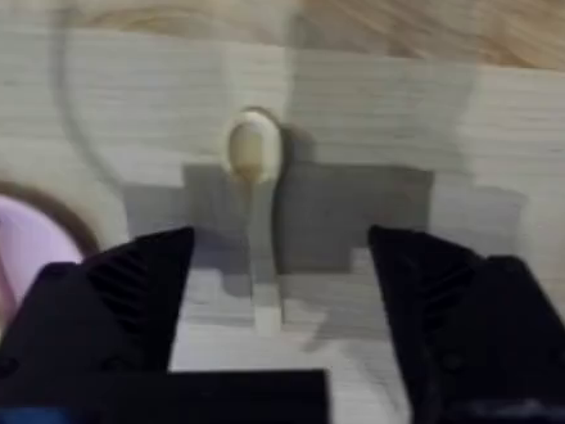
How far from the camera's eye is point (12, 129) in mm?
189

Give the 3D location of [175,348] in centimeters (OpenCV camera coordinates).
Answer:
(-5.5, 7.0, 24.3)

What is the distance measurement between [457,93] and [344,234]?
74 mm

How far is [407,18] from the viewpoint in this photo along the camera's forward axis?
0.165 metres

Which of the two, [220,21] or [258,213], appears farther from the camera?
[258,213]

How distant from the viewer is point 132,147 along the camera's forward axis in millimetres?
191

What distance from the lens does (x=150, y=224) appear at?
20.8 centimetres

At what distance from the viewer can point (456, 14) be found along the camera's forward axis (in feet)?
0.540

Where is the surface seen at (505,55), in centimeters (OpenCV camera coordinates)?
(8.1, -5.7, 17.1)

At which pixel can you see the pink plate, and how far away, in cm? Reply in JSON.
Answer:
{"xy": [34, 251], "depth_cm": 21.0}

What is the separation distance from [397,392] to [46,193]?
7.90 inches

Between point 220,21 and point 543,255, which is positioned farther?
point 543,255

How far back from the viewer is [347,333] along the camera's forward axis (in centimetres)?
23.5

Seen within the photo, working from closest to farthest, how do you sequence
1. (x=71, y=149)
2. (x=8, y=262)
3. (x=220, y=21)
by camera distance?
(x=220, y=21) → (x=71, y=149) → (x=8, y=262)

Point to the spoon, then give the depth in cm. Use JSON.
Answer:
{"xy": [256, 194], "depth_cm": 19.5}

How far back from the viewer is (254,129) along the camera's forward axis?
0.184 m

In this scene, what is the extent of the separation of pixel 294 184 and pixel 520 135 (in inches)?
3.59

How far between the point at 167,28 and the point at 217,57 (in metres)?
0.020

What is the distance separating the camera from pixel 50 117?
0.610 feet
